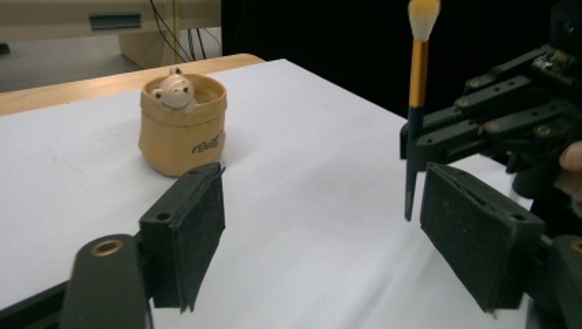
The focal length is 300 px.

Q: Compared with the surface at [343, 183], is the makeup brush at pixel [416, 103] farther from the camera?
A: No.
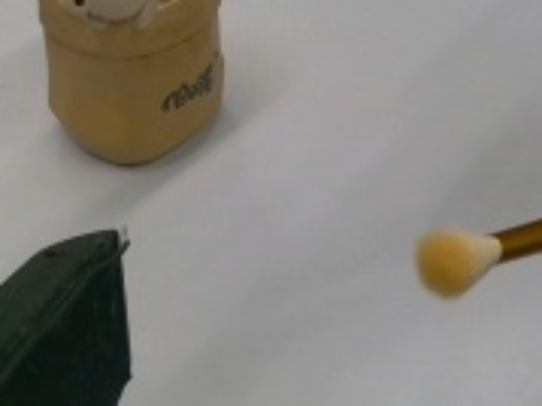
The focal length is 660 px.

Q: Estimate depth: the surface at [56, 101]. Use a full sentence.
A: The distance from the camera to the surface at [56, 101] is 309 mm.
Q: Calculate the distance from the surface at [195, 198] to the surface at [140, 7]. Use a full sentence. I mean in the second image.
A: The surface at [195, 198] and the surface at [140, 7] sit about 88 mm from each other.
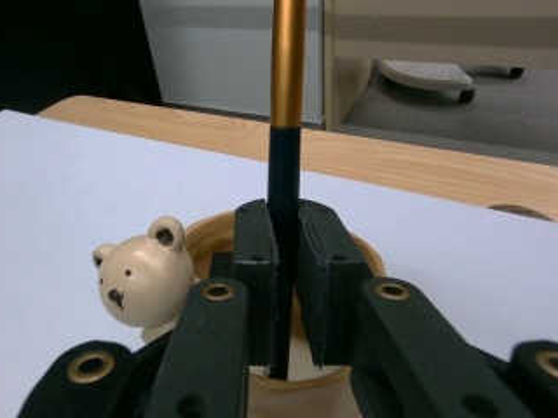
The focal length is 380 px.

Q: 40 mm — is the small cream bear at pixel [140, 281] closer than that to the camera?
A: No.
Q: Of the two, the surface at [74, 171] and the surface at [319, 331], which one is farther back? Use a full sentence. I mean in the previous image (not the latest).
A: Ranking the surface at [74, 171] and the surface at [319, 331] by depth, the farther comes out as the surface at [74, 171].
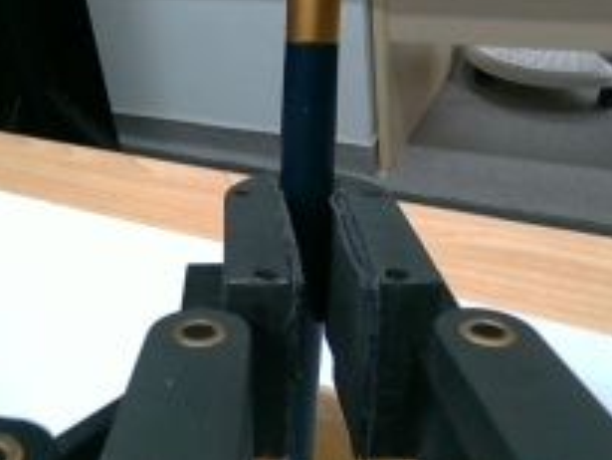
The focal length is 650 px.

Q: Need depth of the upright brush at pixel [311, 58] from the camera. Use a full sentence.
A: The depth of the upright brush at pixel [311, 58] is 96 mm.
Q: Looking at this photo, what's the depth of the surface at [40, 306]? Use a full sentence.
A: The distance between the lens and the surface at [40, 306] is 329 mm.
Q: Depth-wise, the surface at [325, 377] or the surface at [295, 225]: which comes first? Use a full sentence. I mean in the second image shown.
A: Measured from the camera, the closer of the surface at [325, 377] and the surface at [295, 225] is the surface at [325, 377].
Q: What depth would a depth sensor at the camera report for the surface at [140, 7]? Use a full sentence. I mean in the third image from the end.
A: Relative to the camera, the surface at [140, 7] sits at a depth of 259 mm.
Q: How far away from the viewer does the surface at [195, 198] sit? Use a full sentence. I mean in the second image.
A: The distance from the camera to the surface at [195, 198] is 305 mm.
